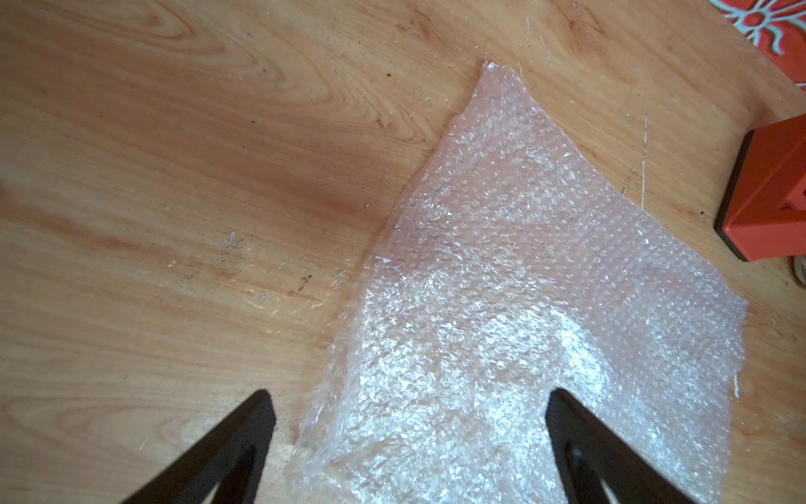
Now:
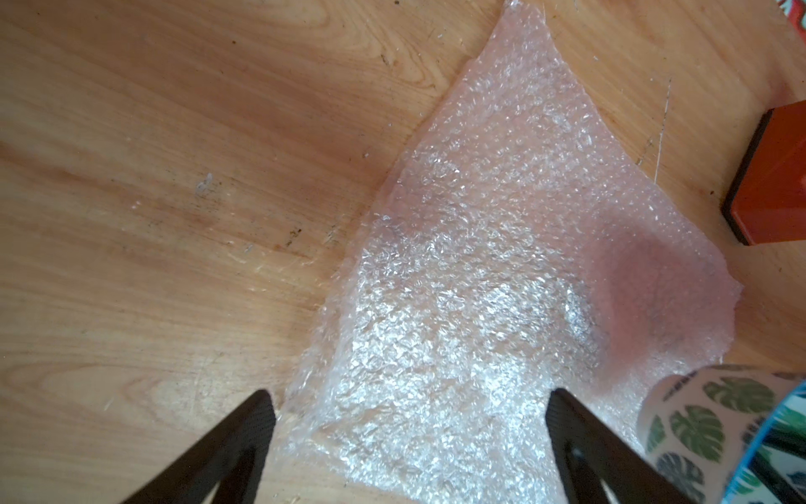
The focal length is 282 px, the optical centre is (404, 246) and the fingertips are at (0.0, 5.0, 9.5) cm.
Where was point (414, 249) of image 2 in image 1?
[414, 286]
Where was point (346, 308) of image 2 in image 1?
[353, 345]
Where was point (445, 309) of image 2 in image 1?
[445, 341]
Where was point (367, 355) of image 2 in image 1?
[374, 389]
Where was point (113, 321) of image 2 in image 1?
[150, 367]
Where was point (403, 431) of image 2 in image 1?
[411, 463]
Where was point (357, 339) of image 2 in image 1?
[364, 373]
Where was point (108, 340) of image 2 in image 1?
[145, 384]
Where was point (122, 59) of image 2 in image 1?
[163, 144]
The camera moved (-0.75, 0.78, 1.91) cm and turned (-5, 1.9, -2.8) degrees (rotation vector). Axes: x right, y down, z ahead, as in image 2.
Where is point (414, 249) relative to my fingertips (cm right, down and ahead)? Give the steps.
Match in image 1: (414, 286)
Lens distortion: small, but non-square pixels can throw off triangulation
Estimated depth ≈ 18.5 cm
Right of the camera = (x - centre x) * depth / focal length = (414 - 404) * 18.5 / 282 = 0.7 cm
Down from the camera = (y - centre y) * depth / focal length = (249 - 246) * 18.5 / 282 = 0.2 cm
From the fingertips = (right, down, depth) - fingertips = (0.7, 0.2, 18.5) - (0.0, 5.0, 9.5) = (0.7, -4.8, 9.0) cm
Would the fingertips close on that exact spot? no
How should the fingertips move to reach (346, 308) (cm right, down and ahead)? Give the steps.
Match in image 1: (353, 345)
Lens distortion: small
Without the rotation = (353, 345) rotated by (5, -1.9, 2.8) degrees = (341, 316)
Shift in y = 316 - 308 = 8 px, too small to triangulate
Estimated depth ≈ 17.1 cm
Right of the camera ≈ -3.6 cm
Down from the camera ≈ 3.6 cm
From the fingertips = (right, down, depth) - fingertips = (-3.6, 3.6, 17.1) - (0.0, 5.0, 9.5) = (-3.6, -1.4, 7.6) cm
Would the fingertips close on that exact spot? no
